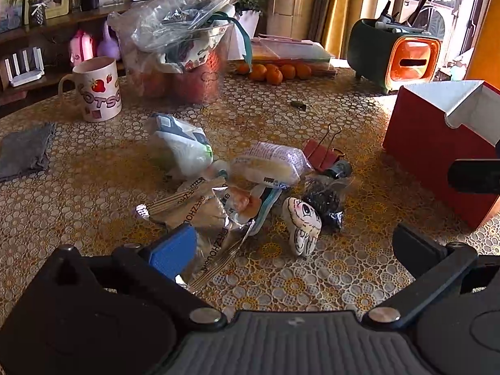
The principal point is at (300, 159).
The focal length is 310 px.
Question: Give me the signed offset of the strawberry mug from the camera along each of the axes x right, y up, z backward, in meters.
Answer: [-0.323, 0.104, -0.414]

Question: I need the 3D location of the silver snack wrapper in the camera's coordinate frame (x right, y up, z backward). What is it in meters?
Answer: [-0.087, -0.054, -0.267]

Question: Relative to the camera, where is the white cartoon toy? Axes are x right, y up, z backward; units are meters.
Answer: [0.005, -0.070, -0.285]

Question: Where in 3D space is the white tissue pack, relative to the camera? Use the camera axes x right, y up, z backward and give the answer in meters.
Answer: [-0.127, 0.008, -0.324]

